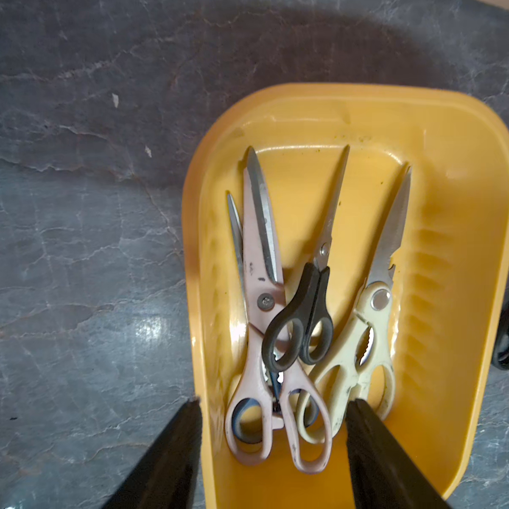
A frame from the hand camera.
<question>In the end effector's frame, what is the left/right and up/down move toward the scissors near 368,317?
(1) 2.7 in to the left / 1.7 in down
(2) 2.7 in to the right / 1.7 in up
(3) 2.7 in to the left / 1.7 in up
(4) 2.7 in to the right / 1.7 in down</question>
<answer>(4)</answer>
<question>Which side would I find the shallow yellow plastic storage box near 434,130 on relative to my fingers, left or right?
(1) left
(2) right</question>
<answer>(2)</answer>
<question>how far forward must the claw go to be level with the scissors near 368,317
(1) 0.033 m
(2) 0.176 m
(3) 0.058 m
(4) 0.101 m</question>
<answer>(4)</answer>
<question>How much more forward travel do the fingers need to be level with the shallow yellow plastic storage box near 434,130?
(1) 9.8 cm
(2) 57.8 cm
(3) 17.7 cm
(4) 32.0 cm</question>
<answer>(1)</answer>
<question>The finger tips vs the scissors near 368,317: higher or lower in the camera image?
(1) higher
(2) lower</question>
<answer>(2)</answer>
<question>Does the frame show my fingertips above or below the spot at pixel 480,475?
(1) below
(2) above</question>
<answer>(2)</answer>
